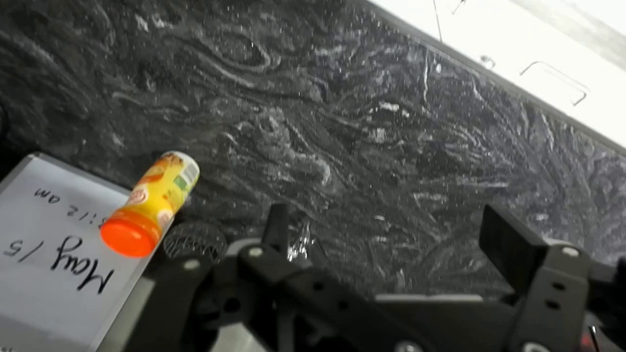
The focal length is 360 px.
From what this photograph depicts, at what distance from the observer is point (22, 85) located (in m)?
0.480

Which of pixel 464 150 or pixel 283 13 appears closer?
pixel 283 13

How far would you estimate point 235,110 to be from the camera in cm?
44.2

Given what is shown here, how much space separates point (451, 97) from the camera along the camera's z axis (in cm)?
38.5

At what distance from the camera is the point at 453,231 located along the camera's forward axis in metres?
0.500

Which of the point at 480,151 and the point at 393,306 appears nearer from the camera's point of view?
the point at 393,306

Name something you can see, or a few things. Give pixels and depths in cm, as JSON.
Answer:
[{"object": "dark marbled counter", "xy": [318, 98], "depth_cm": 41.2}, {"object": "small whiteboard", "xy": [39, 294], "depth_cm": 49.7}, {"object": "orange cap", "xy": [130, 234], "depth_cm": 41.7}]

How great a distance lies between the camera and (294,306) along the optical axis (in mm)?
90

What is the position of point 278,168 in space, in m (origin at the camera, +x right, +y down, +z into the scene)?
(-0.050, -0.010, 0.486)

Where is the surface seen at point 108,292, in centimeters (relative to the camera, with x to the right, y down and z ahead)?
(-29.8, 16.8, 51.9)

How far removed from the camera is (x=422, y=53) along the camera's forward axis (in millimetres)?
365

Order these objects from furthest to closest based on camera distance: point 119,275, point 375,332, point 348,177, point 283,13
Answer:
point 119,275
point 348,177
point 283,13
point 375,332

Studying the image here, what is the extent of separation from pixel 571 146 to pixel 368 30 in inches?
10.29

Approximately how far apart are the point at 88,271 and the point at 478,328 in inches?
22.72

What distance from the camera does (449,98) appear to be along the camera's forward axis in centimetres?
38.6

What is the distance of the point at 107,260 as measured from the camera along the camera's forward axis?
530 mm

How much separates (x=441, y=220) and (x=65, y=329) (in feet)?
1.760

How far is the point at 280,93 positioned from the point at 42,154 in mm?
408
